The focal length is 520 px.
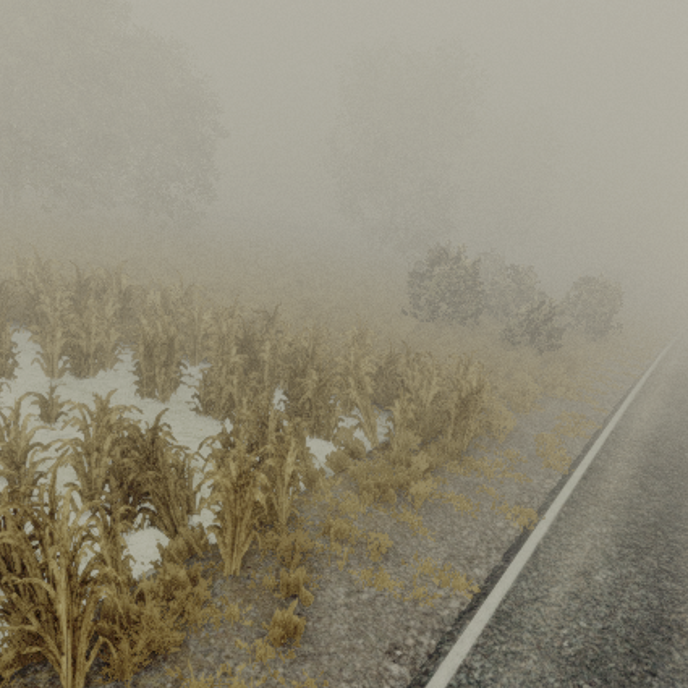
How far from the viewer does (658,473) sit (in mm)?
11453

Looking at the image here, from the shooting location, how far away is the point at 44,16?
28485 mm

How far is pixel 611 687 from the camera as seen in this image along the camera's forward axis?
5300 millimetres

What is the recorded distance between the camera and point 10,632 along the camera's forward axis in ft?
14.1

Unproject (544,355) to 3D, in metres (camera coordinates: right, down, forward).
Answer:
(8.55, 0.54, 21.80)

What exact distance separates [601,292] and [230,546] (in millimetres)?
26779

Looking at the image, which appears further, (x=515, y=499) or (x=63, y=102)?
(x=63, y=102)

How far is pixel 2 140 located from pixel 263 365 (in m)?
23.9

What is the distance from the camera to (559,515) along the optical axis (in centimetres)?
892

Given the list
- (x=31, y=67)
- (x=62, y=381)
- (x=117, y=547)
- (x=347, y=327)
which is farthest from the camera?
(x=31, y=67)

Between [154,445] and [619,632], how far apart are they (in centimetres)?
668

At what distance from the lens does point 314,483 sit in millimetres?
9121

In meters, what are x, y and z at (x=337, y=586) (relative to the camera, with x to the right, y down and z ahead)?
(-0.08, 3.15, 6.46)

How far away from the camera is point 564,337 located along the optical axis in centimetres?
2727

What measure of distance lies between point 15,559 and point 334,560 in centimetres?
374

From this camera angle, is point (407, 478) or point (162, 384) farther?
point (162, 384)

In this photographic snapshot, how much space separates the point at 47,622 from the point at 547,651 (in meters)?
5.36

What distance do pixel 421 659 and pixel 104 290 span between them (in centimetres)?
1281

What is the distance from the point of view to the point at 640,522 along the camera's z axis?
907cm

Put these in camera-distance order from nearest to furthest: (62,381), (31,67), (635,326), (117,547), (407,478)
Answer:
1. (117,547)
2. (407,478)
3. (62,381)
4. (31,67)
5. (635,326)

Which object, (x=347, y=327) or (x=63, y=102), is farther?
(x=63, y=102)
